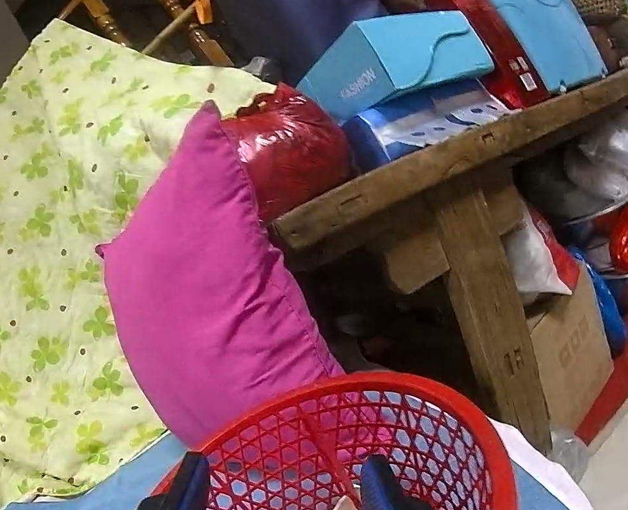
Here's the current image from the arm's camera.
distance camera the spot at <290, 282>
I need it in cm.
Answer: 36.2 cm.
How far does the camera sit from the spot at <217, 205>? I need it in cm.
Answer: 32.9 cm.
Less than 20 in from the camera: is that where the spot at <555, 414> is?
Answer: No.
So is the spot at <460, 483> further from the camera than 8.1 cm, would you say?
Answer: Yes.
